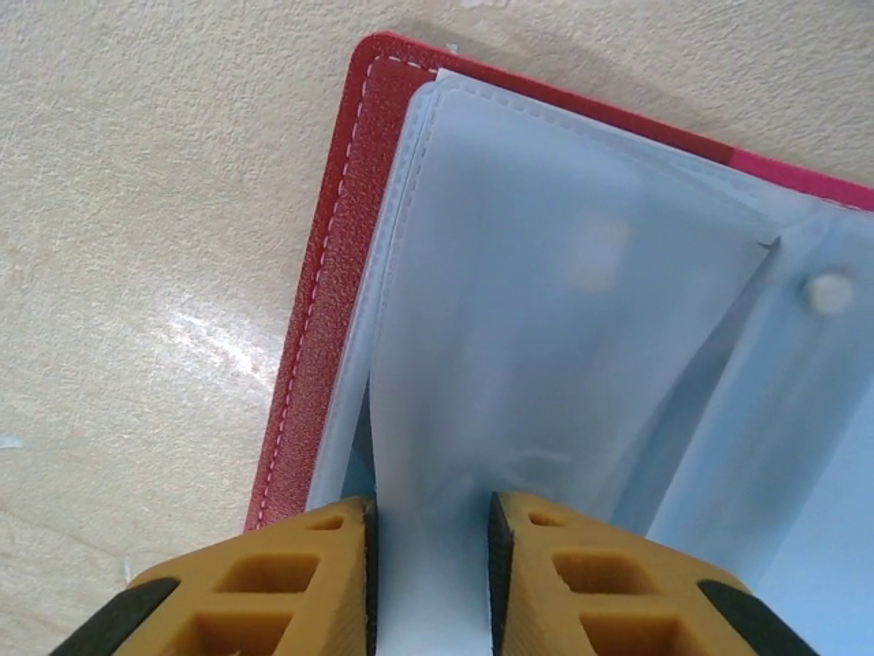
Q: Cropping away the half of the image without the white snap stud at column 829, row 290, which half would be kept, right or left?
A: right
Q: Which half of the photo, right or left, would you crop off to get rid of the white snap stud at column 829, row 290?
A: right
